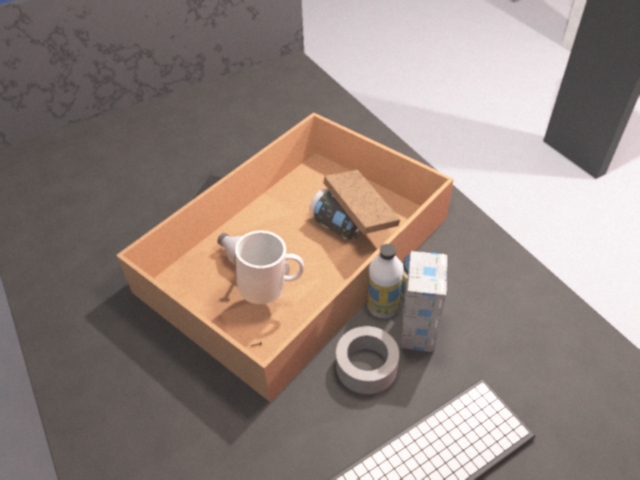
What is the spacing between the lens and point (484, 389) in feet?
3.464

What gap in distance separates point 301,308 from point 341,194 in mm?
263

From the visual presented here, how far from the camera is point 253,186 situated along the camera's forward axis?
1399mm

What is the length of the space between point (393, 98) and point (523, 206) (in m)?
0.856

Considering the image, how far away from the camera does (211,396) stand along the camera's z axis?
1.080m

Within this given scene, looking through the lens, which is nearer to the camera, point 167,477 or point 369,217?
point 167,477

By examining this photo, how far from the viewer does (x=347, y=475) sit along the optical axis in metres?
0.959

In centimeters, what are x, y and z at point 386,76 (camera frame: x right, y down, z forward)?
(32.5, -80.0, 289.1)

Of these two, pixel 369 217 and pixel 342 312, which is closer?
pixel 342 312

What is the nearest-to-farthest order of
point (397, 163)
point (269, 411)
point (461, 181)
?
point (269, 411), point (397, 163), point (461, 181)

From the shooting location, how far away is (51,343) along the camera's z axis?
116.8 centimetres

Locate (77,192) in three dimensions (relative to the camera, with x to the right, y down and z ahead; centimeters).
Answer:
(-60.3, -11.8, 147.0)

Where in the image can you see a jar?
(332, 215)

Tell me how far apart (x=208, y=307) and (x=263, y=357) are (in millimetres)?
171

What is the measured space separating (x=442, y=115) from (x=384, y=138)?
3.869 feet

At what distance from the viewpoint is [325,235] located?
134.2 centimetres

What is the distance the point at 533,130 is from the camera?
8.426 feet

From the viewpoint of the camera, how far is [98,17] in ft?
4.980
